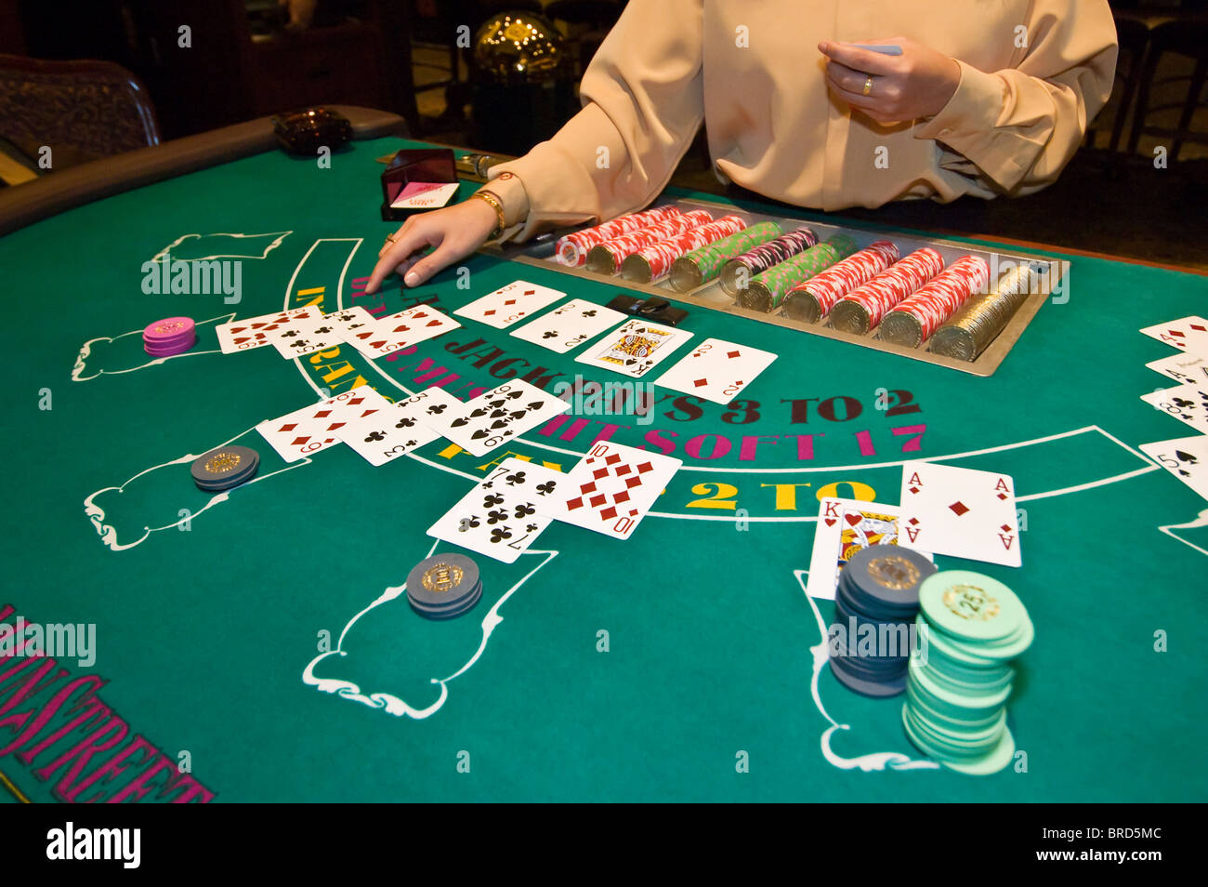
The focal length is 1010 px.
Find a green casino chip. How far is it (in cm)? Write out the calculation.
Pixel: (970, 605)
Edge pixels: (918, 592), (1023, 620)
Span in pixels = sqrt((1023 - 918)^2 + (620 - 592)^2) = 109 px
Actual span ≈ 4.2 cm
Distance from the camera = focal length * actual span / span in pixels = 1010 * 4.2 / 109 = 38.9 cm
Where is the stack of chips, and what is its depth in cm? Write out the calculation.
Pixel: (965, 669)
Edge pixels: (958, 769), (970, 573)
Span in pixels = sqrt((970 - 958)^2 + (769 - 573)^2) = 196 px
Actual span ≈ 7.6 cm
Distance from the camera = focal length * actual span / span in pixels = 1010 * 7.6 / 196 = 39.2 cm
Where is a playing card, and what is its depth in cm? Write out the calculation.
Pixel: (496, 416)
Edge pixels: (439, 432), (560, 398)
Span in pixels = sqrt((560 - 439)^2 + (432 - 398)^2) = 126 px
Actual span ≈ 7.5 cm
Distance from the camera = focal length * actual span / span in pixels = 1010 * 7.5 / 126 = 60.1 cm
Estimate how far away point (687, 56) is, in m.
0.821
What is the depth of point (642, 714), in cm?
42.3
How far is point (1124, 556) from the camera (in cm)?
47.5
